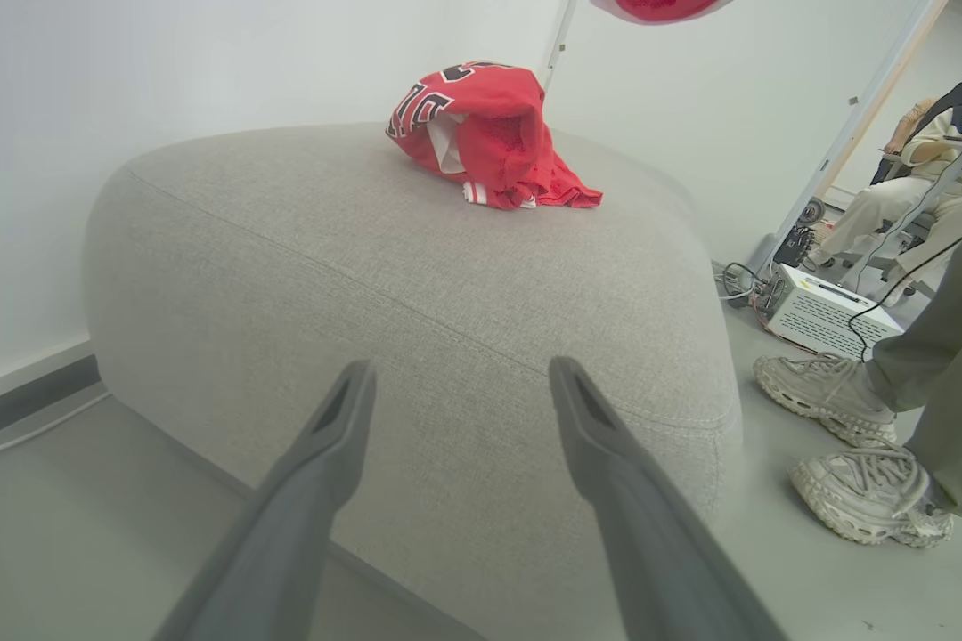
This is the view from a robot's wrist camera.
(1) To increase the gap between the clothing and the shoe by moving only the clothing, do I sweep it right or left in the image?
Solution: Left.
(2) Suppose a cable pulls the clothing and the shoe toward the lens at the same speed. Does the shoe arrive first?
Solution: No.
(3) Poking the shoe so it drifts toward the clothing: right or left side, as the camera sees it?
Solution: Right.
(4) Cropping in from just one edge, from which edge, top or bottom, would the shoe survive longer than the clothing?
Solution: Top.
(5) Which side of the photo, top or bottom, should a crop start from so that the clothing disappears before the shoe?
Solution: Top.
